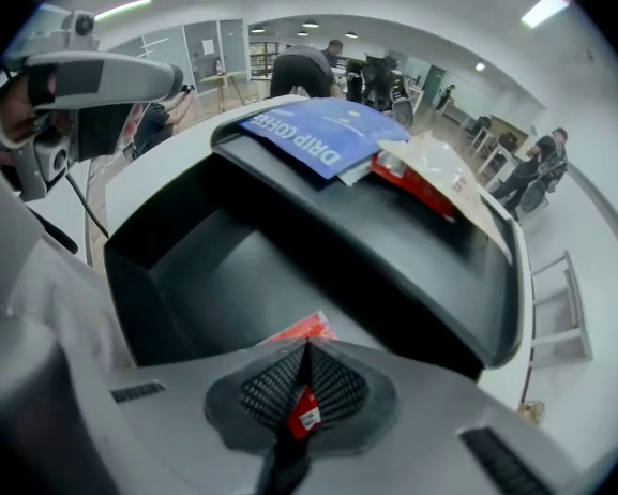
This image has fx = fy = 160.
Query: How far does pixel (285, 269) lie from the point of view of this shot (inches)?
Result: The camera is 4.9 in from pixel (285, 269).
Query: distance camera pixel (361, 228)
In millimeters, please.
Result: It's about 76 mm away.
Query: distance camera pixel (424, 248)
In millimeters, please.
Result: About 73 mm.
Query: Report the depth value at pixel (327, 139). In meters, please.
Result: Depth: 0.089 m.
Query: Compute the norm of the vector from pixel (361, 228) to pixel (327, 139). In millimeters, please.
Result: That's roughly 59 mm.
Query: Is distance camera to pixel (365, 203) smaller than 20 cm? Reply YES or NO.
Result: YES.
